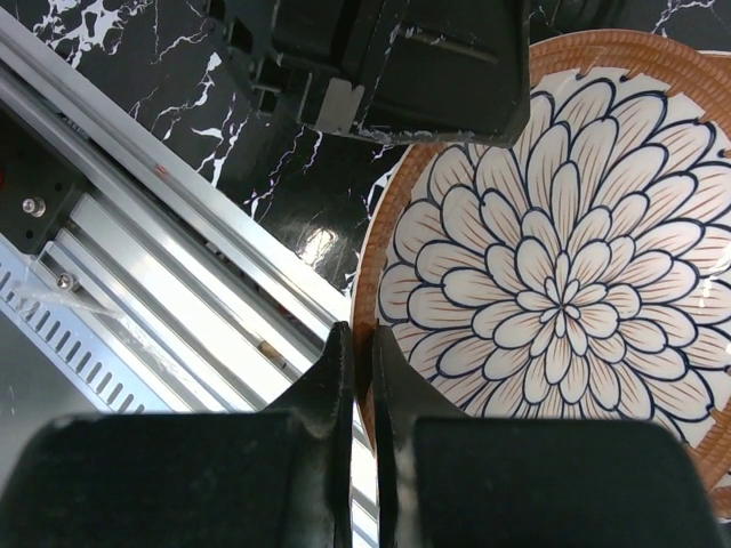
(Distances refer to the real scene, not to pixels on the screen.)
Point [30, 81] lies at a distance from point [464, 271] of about 343 millimeters.
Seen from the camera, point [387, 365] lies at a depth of 105 millimeters.
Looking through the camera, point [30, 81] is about 317 millimeters away.
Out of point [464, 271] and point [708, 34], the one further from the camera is point [708, 34].
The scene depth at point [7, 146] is 308 millimeters.
